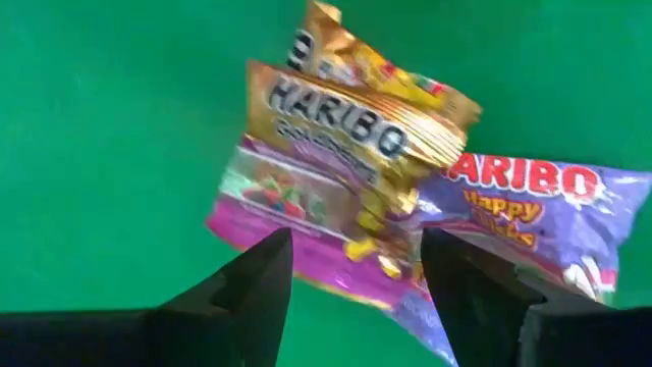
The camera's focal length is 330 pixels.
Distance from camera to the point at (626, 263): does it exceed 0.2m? no
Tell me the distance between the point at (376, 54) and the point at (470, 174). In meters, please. Just about 0.047m.
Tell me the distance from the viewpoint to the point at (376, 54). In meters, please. The depth is 0.104m.
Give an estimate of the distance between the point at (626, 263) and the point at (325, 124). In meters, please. Just about 0.098m.
